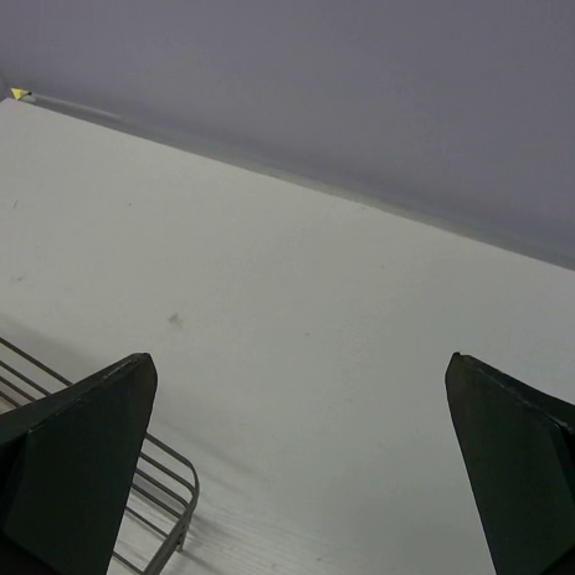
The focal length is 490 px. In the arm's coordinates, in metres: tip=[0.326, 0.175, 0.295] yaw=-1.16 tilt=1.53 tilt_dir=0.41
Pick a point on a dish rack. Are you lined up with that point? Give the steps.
Dish rack: pixel (165, 489)
Going straight down, the gripper lands at: (290, 559)
Offset right in the image ≈ -0.105 m
Offset up in the image ≈ 0.049 m
Image right, in the arm's axes = (cos(yaw), sin(yaw)) = (cos(-1.16), sin(-1.16)) = (0.399, -0.917)
Image up, in the arm's axes = (-sin(yaw), cos(yaw)) = (0.917, 0.399)
Move = offset right · image right + offset up · image up = -0.105 · (0.399, -0.917) + 0.049 · (0.917, 0.399) = (0.003, 0.116) m
Goal = tip + move = (0.326, 0.175) + (0.003, 0.116) = (0.329, 0.291) m
Distance to move = √(0.003² + 0.116²) = 0.116 m
Lined up (within 0.02 m)? 0.116 ≥ 0.02, so no
